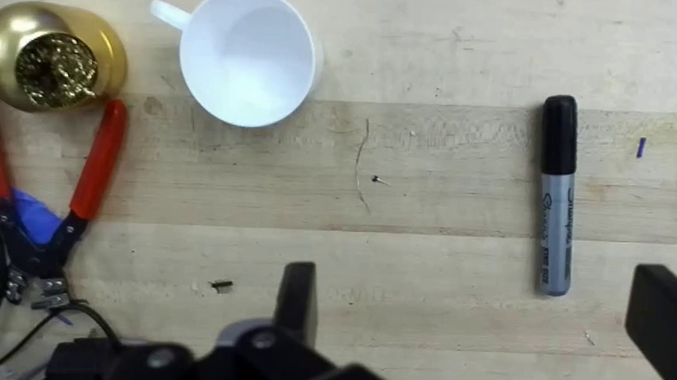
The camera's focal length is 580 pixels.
Looking at the workbench at x=411, y=279 and the mug at x=248, y=56, the camera sits closer to the mug.
As the crow flies, the workbench at x=411, y=279 to the mug at x=248, y=56 is 19.6 cm.
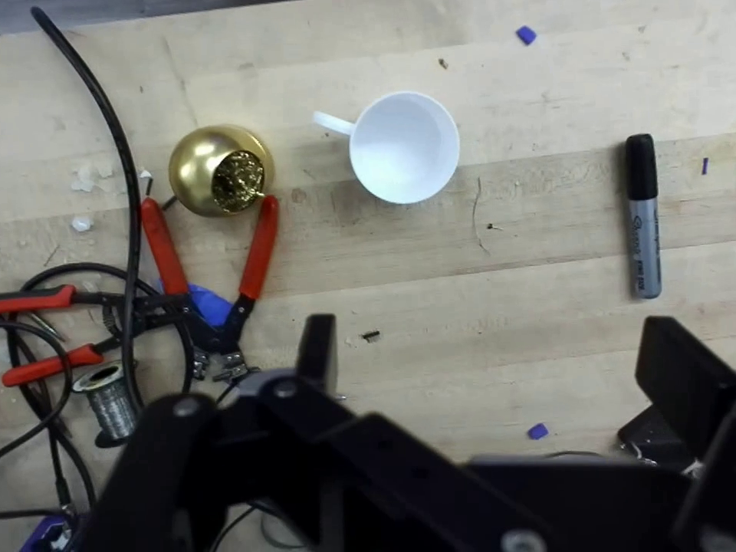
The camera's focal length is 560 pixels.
As the crow flies, the mug at x=403, y=146 to the gold tip cleaner at x=219, y=170 is 12.8 cm.
